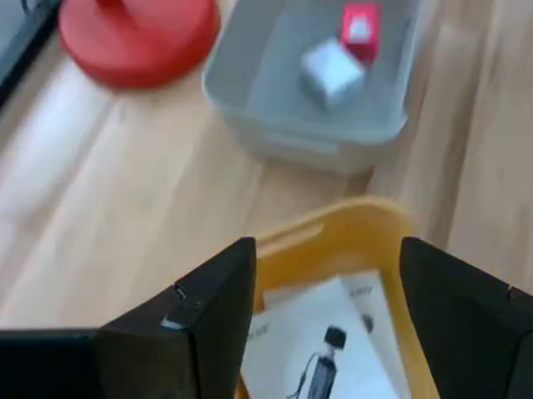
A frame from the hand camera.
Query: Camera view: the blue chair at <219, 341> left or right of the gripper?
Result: not in the image
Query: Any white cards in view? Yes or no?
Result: yes
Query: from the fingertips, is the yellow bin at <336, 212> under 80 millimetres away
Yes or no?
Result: no
